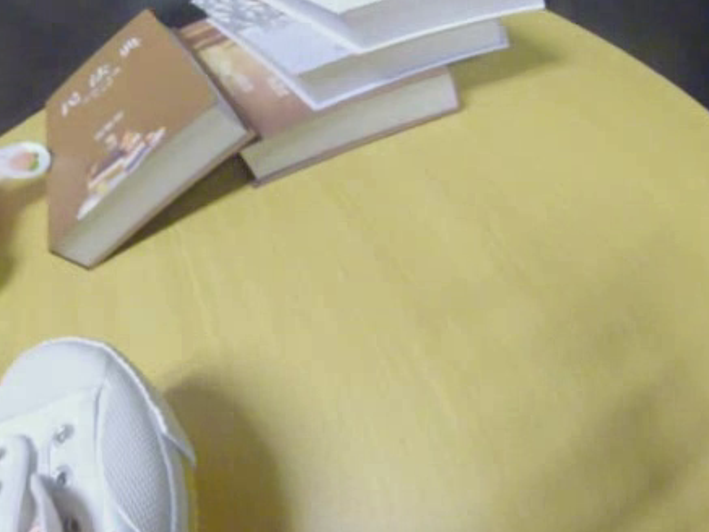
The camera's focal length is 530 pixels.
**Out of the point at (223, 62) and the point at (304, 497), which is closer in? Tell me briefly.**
Closer: the point at (304, 497)

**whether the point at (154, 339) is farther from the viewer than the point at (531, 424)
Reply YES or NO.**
YES

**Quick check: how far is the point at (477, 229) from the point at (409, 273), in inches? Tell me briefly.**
Approximately 2.1 in.

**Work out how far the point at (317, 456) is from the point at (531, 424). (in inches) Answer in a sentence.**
They're about 4.3 in apart.

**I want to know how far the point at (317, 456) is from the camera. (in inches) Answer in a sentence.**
The point at (317, 456) sits about 9.6 in away.

